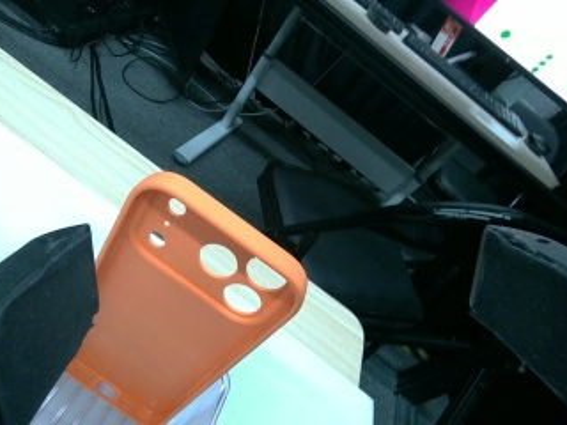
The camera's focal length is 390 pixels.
* **deeper of the point at <146, 293> and the lit screen @ <557, 54>:** lit screen @ <557, 54>
* **viewer distance to the point at <170, 110> (mm):** 1592
* **estimated depth of the case @ <185, 326> (mm):** 173
* **depth difference (the point at <96, 103> farther than the point at <307, 319>) (mm):** 970
* **the point at <541, 43> camera range (mm):** 1195
* **the point at <71, 216> observed depth (mm):** 277
* **depth reading for the point at <257, 321> (mm):** 162
